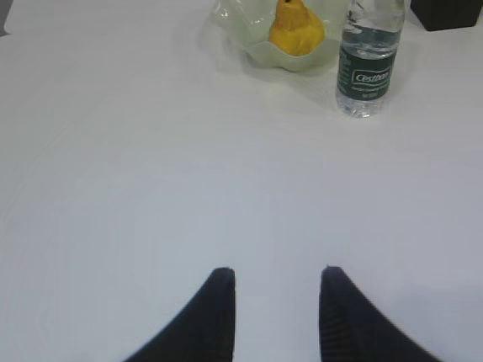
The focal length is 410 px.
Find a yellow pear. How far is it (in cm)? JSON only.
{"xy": [298, 31], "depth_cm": 51.5}
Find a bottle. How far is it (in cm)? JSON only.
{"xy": [374, 21], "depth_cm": 40.2}
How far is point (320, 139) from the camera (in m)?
0.472
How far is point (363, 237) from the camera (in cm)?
38.8
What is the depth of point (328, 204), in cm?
41.3
